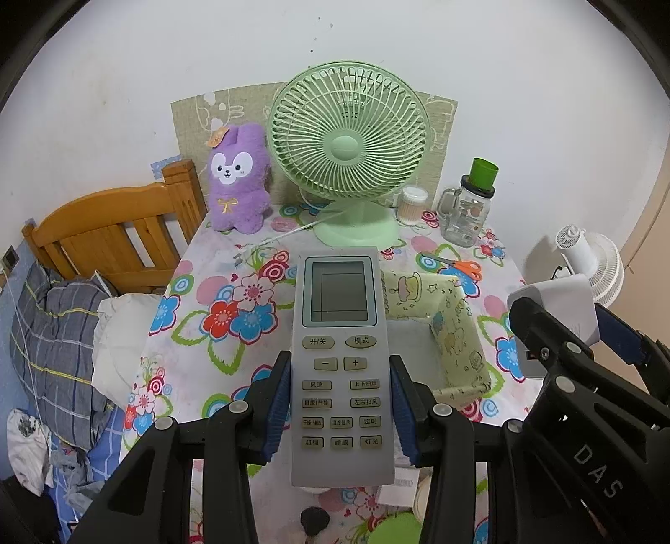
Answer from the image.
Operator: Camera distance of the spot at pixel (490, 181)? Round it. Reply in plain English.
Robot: Around 0.38 metres.
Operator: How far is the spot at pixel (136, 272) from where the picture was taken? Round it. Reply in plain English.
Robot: Its depth is about 0.65 metres.
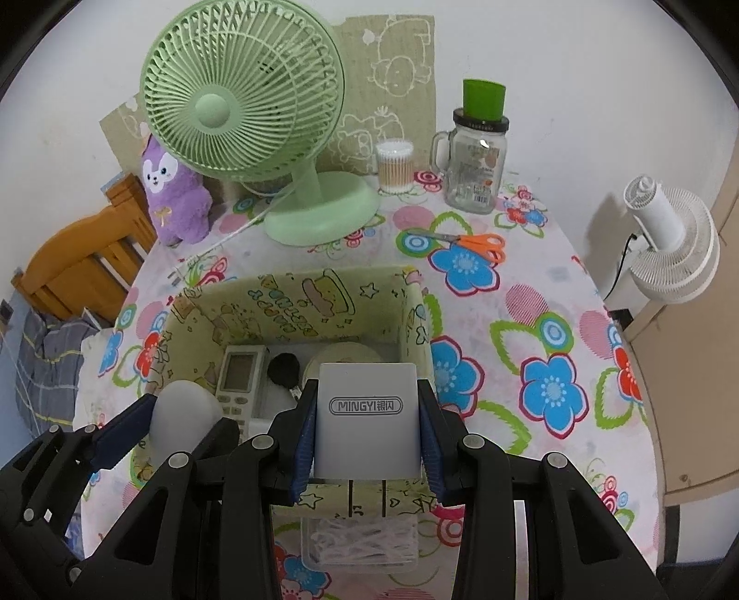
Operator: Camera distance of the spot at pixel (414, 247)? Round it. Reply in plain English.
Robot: Around 0.34 metres.
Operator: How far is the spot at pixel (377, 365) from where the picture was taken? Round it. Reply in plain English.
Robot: Its depth is about 0.11 metres.
